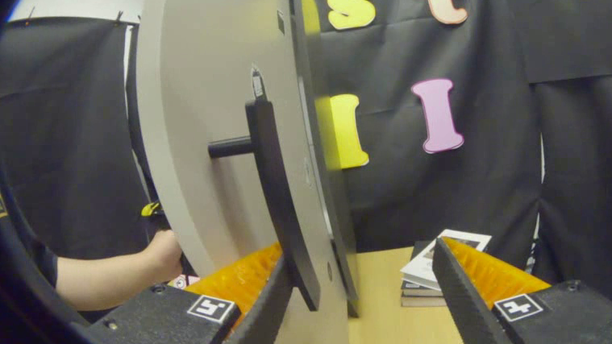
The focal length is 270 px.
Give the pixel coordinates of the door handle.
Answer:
(276, 195)

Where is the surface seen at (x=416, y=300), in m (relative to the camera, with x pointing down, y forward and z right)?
(0.384, 0.543, 0.254)

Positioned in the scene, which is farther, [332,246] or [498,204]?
[498,204]

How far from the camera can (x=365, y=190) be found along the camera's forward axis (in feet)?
3.21

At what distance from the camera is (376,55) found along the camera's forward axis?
84.4cm

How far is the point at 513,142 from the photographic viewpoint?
2.587ft

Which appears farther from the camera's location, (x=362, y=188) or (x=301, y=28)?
(x=362, y=188)

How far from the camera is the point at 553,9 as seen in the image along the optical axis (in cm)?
40.3

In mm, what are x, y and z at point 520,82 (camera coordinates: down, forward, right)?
(-392, 704, 832)

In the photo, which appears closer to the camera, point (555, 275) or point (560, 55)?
point (560, 55)

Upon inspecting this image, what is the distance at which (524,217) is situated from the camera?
2.831 ft

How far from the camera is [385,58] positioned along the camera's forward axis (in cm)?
82.8

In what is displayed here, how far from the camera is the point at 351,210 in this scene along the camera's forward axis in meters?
1.01

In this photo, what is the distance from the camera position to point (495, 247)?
0.94 metres

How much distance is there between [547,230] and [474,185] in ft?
1.69

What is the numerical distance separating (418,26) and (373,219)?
34.48 inches

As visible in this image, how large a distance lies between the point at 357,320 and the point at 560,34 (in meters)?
1.25

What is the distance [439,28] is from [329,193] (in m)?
0.83
